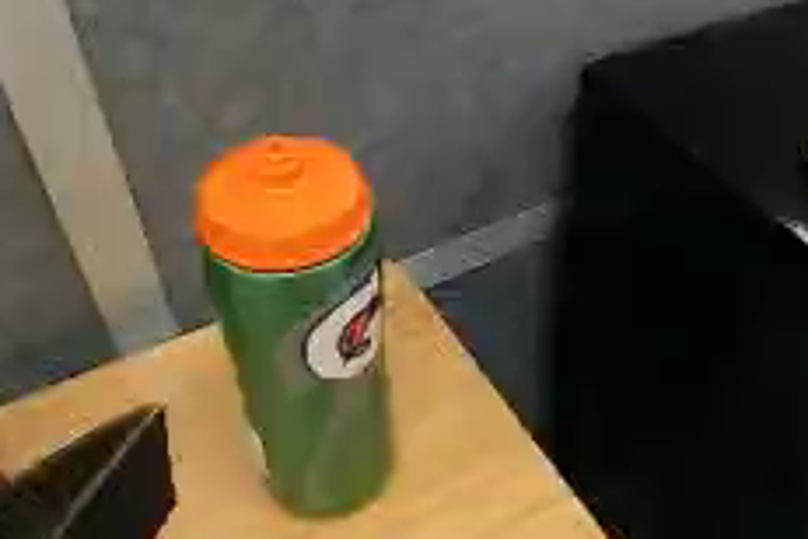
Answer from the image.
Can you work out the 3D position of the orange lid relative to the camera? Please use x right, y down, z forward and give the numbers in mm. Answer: (-78, -19, 320)
